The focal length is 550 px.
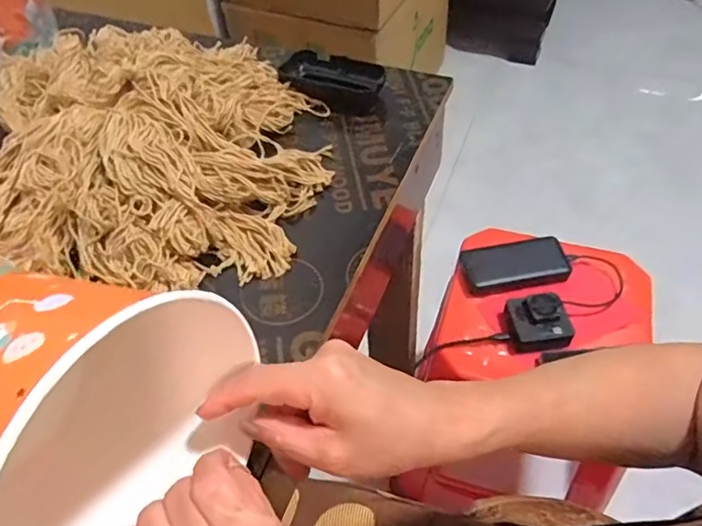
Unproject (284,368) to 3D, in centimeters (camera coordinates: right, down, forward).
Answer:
(-3.6, 5.7, 29.4)

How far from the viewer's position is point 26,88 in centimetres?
55.3

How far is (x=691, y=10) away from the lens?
231.5 cm

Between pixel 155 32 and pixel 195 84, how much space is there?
4.87 inches

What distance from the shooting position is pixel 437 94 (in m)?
0.56

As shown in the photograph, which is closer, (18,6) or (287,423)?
(287,423)

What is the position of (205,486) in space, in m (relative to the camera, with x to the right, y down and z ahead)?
(-0.071, 0.109, 0.265)

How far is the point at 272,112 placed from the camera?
520 mm

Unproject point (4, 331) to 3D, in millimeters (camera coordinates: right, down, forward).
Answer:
(-142, 28, 223)

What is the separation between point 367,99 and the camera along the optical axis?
556 millimetres

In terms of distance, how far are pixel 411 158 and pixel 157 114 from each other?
0.23 metres

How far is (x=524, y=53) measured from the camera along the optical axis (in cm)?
206.6

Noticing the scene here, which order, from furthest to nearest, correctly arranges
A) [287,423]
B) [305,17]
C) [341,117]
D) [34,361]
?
[305,17] > [341,117] > [287,423] > [34,361]

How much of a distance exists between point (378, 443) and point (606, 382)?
0.520 feet

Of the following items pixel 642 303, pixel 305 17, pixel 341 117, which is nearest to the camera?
pixel 341 117

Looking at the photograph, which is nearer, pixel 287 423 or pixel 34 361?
pixel 34 361

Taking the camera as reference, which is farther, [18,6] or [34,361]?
[18,6]

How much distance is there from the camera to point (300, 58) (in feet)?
1.88

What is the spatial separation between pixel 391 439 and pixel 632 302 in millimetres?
647

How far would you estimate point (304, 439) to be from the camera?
11.58 inches

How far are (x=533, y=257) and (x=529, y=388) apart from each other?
527 millimetres

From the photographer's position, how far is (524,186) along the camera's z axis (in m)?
1.64

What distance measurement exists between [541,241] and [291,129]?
48.2 centimetres
